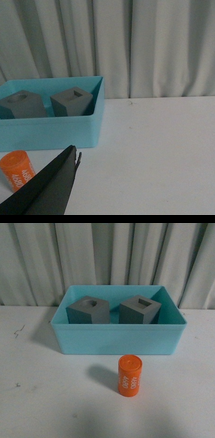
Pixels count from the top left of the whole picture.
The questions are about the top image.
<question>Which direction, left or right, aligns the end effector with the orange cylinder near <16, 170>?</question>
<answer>left</answer>
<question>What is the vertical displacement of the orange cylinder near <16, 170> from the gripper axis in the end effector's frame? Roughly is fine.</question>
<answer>down: 195 millimetres</answer>
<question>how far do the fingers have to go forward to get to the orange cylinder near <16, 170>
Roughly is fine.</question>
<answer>149 millimetres</answer>
